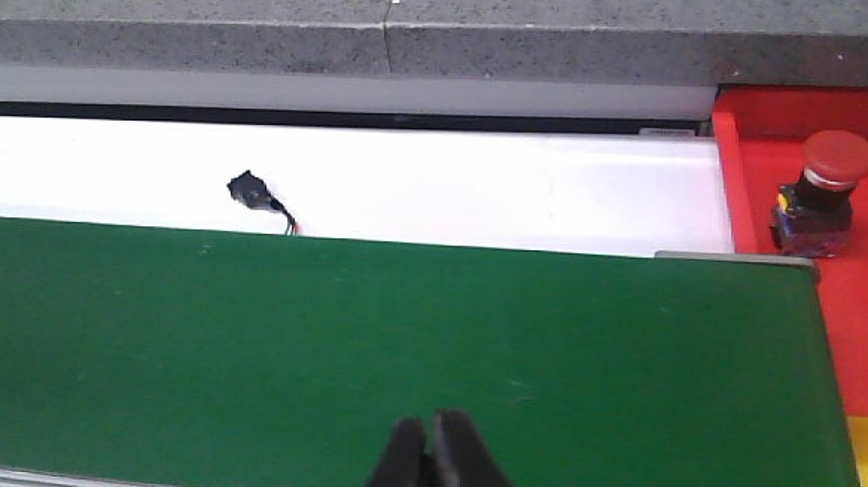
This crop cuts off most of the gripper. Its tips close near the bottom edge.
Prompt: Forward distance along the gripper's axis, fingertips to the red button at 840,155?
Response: 28.7 centimetres

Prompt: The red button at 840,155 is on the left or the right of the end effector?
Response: right

